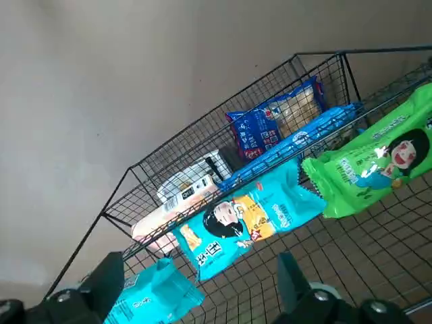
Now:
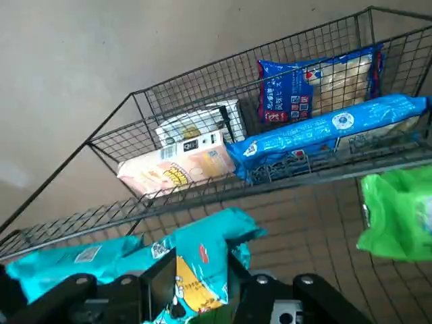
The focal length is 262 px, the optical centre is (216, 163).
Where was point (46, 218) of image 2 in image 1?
hidden
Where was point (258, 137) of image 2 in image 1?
[240, 170]
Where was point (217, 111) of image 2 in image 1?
[204, 161]
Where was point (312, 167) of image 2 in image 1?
hidden
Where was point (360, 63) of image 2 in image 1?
[306, 93]
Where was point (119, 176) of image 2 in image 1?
[133, 237]
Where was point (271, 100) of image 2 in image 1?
[246, 141]
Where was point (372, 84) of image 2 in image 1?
[321, 106]
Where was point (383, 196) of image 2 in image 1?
[320, 171]
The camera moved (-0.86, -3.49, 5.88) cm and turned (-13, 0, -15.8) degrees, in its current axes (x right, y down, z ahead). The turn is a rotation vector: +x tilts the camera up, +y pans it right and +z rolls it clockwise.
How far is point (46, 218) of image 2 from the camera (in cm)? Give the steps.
In image 1: hidden, so can't triangulate
Depth ≈ 69.5 cm
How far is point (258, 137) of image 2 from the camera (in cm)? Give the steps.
In image 1: (240, 170)
Lens distortion: small
Corrected for the turn = (240, 170) rotated by (13, 0, 15.8) degrees = (246, 117)
Disparity in y = 117 − 137 = -20 px
Pixels from centre = 117 − 163 = -46 px
Depth = (focal length × move down − pixels from centre × move ahead) ÷ disparity = (262 × (-3.49) − (-46) × 5.88) ÷ (-20) = (-914.38 − (-270.48)) ÷ (-20) = -643.9 ÷ (-20) = 32.2 cm
